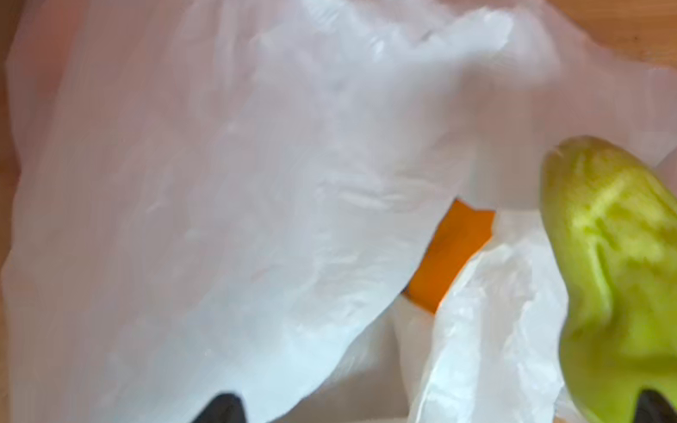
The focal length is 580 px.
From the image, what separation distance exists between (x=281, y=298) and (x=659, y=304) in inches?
4.31

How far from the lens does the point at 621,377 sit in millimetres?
156

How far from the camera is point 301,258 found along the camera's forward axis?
192 millimetres

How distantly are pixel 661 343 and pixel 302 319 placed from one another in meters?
0.10

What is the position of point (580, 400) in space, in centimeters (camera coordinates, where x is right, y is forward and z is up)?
(6.9, 16.8, -4.9)

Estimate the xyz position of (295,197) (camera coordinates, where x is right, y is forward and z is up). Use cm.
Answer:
(-1.2, 19.2, 0.5)

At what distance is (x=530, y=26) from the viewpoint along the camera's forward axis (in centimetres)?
23.4

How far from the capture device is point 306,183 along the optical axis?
0.632 feet

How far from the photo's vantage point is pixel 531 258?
28.5 centimetres

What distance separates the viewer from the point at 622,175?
6.19 inches

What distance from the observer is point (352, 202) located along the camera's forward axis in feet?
0.66

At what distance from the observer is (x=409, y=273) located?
21.3 centimetres
